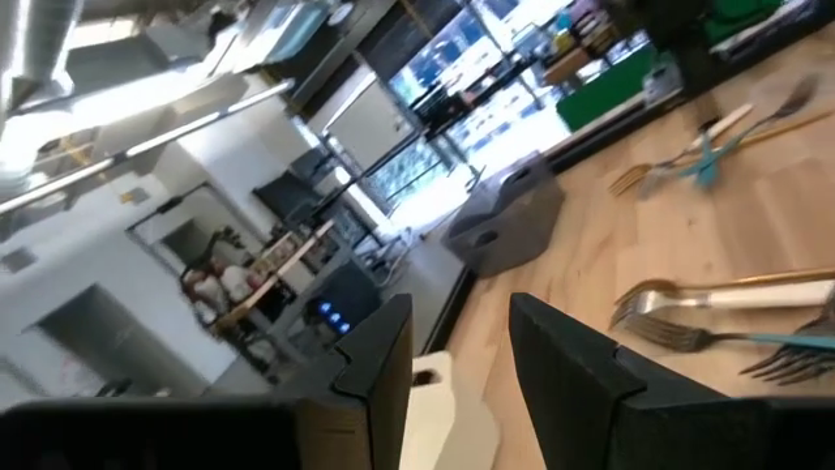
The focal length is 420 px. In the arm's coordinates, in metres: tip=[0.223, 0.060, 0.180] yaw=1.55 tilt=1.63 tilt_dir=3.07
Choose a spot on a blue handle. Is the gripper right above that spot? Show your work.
Blue handle: at (813, 341)
Going straight down, the gripper lands: below the image
Gap right in the image ~ 0.124 m
Gap up in the image ~ 0.117 m
Image right, in the arm's axes = (cos(yaw), sin(yaw)) = (cos(1.55), sin(1.55)) = (0.021, 1.000)
Image up, in the arm's axes = (-sin(yaw), cos(yaw)) = (-1.000, 0.021)
Move = gap right * image right + gap up * image up = 0.124 * (0.021, 1.000) + 0.117 * (-1.000, 0.021) = (-0.114, 0.126) m
New position = tip + move = (0.223, 0.060) + (-0.114, 0.126) = (0.109, 0.186) m
Distance to move = sqrt((-0.114)**2 + 0.126**2) = 0.170 m
Lined up (within 0.02 m)? 0.170 >= 0.02, so no
